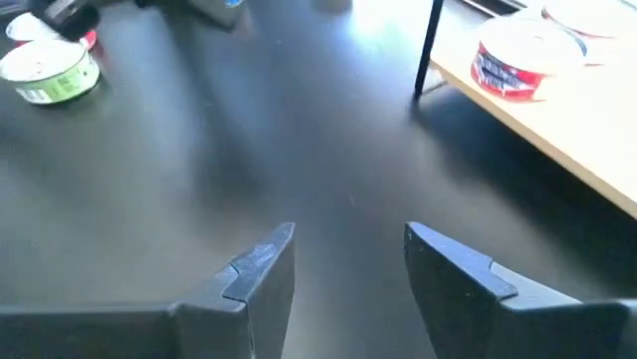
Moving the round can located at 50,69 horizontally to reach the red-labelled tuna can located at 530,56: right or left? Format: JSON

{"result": "right"}

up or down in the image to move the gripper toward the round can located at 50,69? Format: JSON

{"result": "up"}

